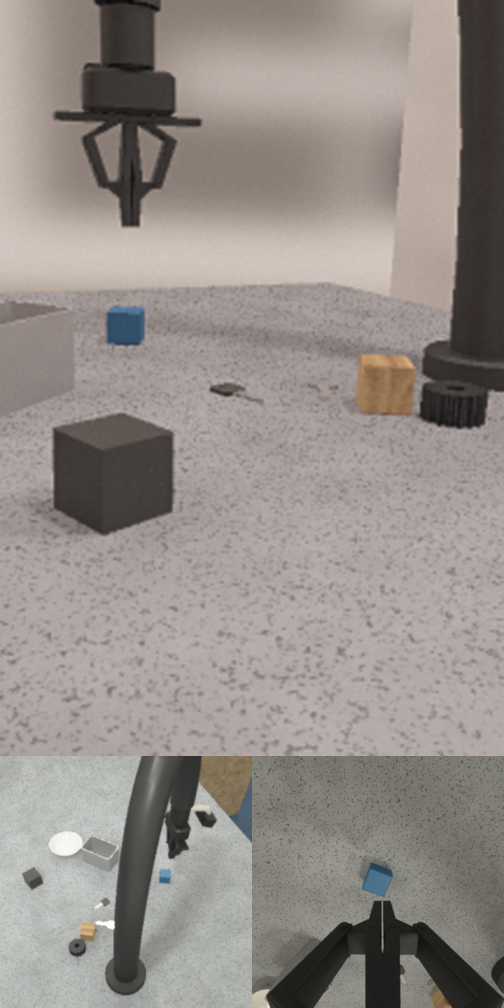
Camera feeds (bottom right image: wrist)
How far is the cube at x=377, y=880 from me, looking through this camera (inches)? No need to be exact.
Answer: Somewhere near 7 inches.
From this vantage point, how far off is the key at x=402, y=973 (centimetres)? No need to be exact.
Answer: Somewhere near 27 centimetres.
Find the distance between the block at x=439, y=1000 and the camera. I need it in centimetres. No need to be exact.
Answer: About 27 centimetres from the camera.
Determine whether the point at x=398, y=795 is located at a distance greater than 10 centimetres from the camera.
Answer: Yes
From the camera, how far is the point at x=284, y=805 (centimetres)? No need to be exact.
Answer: The camera is 18 centimetres from the point at x=284, y=805.
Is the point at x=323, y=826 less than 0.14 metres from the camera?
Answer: No
